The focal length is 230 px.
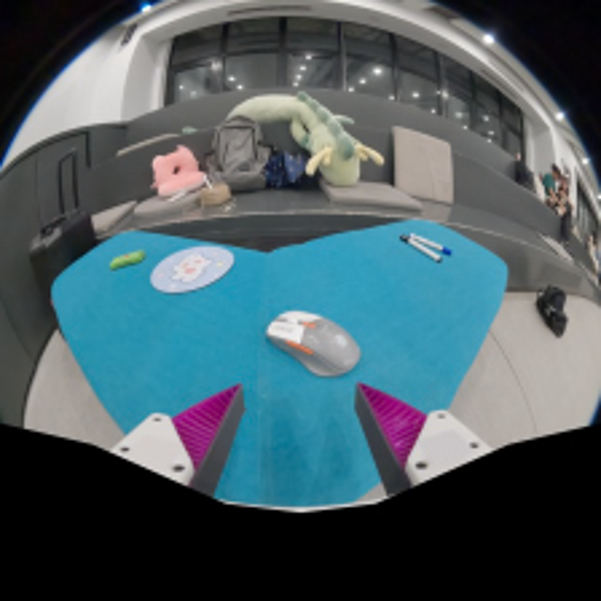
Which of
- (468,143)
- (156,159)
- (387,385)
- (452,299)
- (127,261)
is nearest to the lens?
(387,385)

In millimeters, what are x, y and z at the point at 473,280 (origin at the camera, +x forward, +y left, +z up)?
(480, -442, 50)

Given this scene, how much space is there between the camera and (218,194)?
3.021 ft

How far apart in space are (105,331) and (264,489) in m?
0.38

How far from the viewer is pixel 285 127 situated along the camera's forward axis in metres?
1.06

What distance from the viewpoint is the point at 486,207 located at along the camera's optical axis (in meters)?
1.32

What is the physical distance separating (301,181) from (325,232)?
448 millimetres

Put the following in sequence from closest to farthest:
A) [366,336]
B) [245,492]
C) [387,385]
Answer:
[245,492] → [387,385] → [366,336]

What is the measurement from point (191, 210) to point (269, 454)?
3.307ft

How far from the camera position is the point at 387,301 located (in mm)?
398

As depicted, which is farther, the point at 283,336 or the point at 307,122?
the point at 307,122

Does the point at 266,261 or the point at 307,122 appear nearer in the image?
the point at 266,261

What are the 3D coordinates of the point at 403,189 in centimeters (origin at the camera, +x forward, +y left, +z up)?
(121.7, -62.6, 67.3)

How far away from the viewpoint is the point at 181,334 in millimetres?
325

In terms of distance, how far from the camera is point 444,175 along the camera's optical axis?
117.5cm

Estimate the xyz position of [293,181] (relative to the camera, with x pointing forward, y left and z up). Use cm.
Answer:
(106.1, 3.5, 58.8)

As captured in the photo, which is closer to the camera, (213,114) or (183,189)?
(183,189)

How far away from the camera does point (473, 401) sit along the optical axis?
0.26 m

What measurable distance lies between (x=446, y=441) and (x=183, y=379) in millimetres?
289

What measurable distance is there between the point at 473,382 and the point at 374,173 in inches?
52.79

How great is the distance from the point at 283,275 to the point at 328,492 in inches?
15.05

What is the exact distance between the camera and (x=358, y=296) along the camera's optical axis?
0.41 meters

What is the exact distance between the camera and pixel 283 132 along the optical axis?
1075mm
